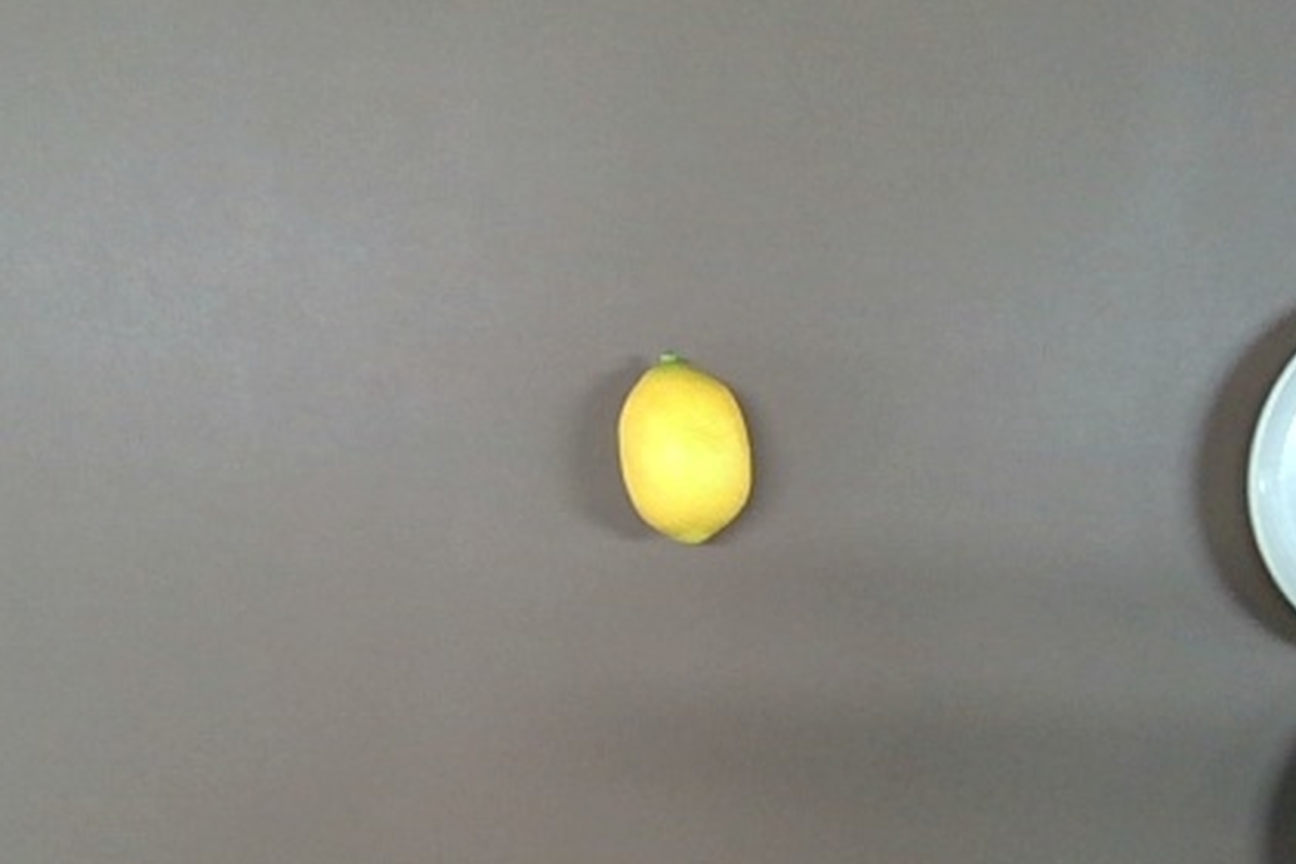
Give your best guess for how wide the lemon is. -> Roughly 6.2 centimeters.
